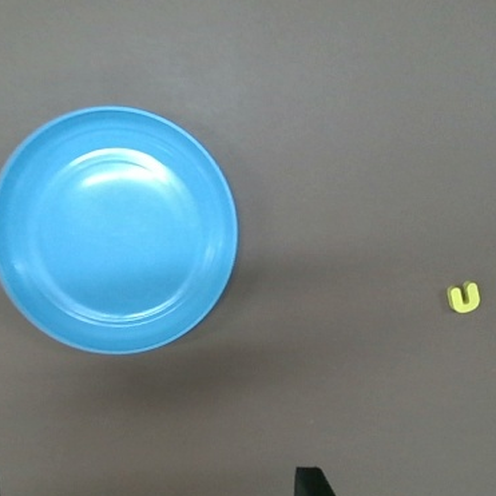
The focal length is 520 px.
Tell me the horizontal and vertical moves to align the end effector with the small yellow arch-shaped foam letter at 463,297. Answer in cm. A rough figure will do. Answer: 25 centimetres to the right, 3 centimetres up.
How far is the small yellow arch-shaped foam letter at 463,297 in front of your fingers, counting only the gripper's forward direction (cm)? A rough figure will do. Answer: 29 centimetres.
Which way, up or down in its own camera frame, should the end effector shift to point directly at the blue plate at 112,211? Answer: Up.
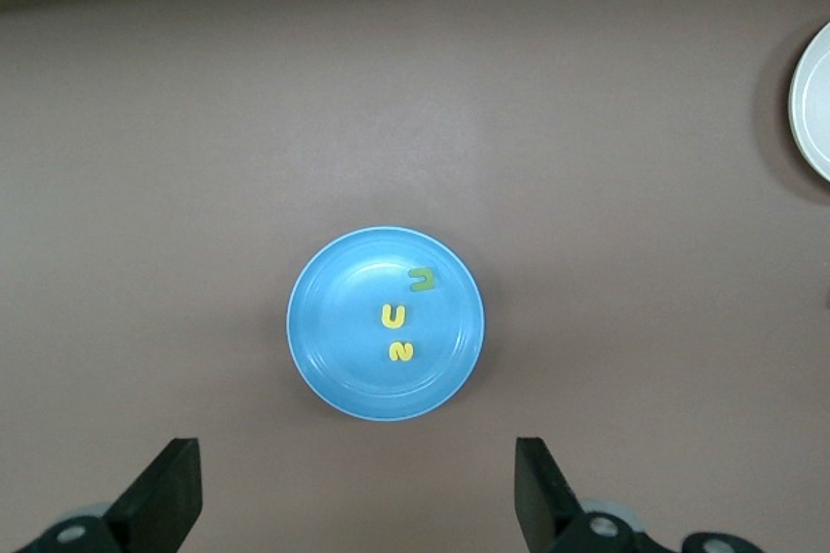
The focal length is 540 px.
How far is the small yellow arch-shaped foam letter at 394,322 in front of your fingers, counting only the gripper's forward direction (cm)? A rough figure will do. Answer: 38 centimetres.
